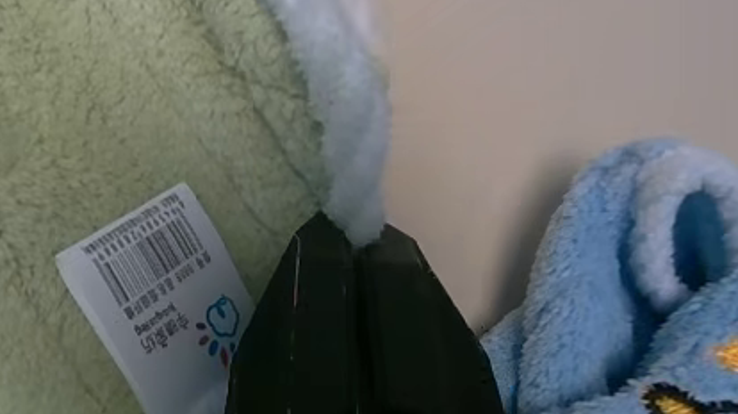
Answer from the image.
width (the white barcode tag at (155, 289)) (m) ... 0.03
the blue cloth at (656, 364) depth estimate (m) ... 0.12
